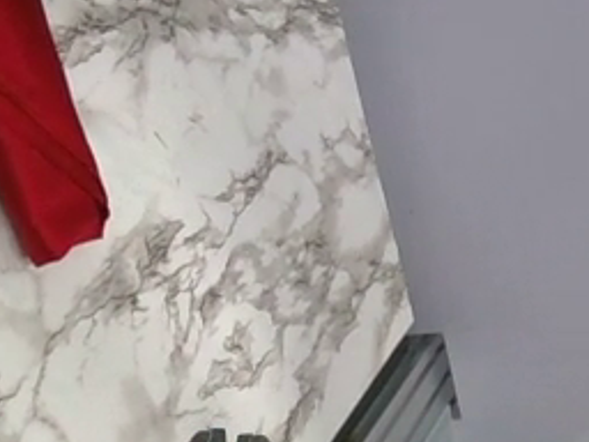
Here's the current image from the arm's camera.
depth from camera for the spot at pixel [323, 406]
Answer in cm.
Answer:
65.2
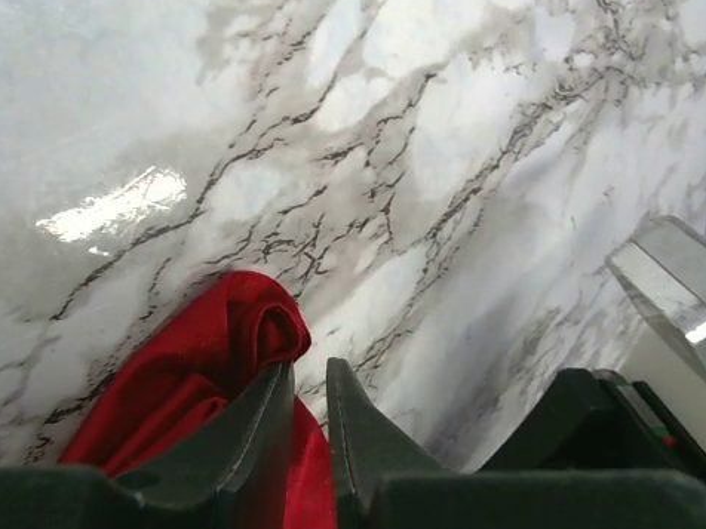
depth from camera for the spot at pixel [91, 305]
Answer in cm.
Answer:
11.3
